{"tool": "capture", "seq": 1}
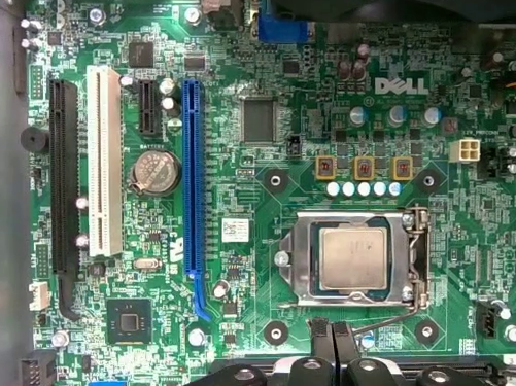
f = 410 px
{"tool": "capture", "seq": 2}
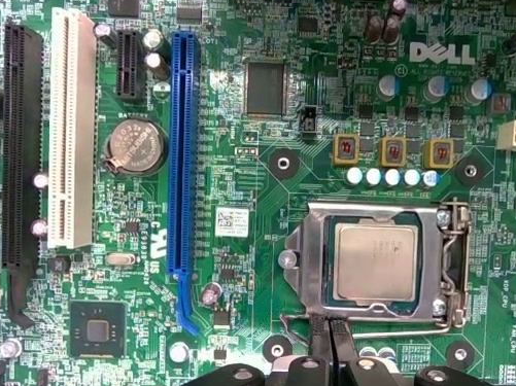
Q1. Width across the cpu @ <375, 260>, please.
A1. about 3.2 centimetres

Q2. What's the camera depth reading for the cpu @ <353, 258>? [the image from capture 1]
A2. about 19.5 centimetres

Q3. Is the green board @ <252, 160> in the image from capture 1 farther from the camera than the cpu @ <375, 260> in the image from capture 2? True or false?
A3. true

